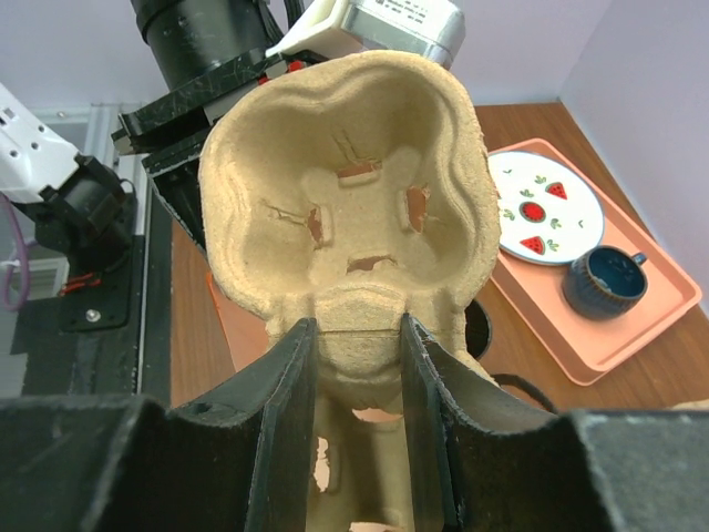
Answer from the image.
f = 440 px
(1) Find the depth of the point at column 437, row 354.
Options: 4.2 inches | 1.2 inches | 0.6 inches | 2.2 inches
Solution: 4.2 inches
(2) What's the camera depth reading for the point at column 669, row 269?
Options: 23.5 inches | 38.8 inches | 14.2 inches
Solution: 23.5 inches
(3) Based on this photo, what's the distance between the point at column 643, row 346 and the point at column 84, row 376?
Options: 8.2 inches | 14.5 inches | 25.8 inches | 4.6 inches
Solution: 25.8 inches
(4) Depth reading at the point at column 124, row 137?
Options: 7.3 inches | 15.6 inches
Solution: 7.3 inches
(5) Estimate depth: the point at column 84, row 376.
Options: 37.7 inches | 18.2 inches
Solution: 18.2 inches
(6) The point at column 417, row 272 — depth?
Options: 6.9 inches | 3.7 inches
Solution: 6.9 inches
